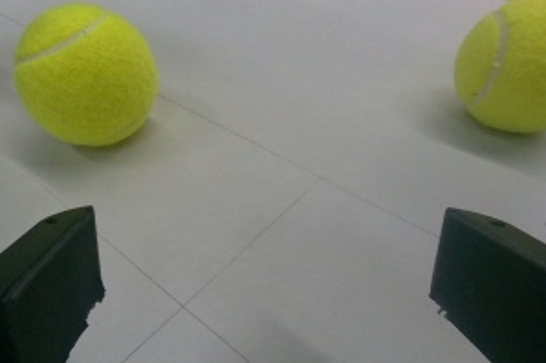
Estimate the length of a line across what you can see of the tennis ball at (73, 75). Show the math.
Actual span ≈ 6.2 cm
Endpoints: (15, 75), (156, 75)
Apparent span = 156 − 15 = 141 px
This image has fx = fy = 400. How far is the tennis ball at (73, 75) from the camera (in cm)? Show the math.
Distance from the camera = focal length × actual span ÷ apparent span = 400 × 6.2 ÷ 141 = 17.6 cm
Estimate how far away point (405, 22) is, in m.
0.32
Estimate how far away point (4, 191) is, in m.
0.19
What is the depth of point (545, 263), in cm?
6.8
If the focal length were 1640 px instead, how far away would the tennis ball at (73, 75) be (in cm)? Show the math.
Distance from the camera = focal length × actual span ÷ apparent span = 1640 × 6.2 ÷ 141 = 72.1 cm
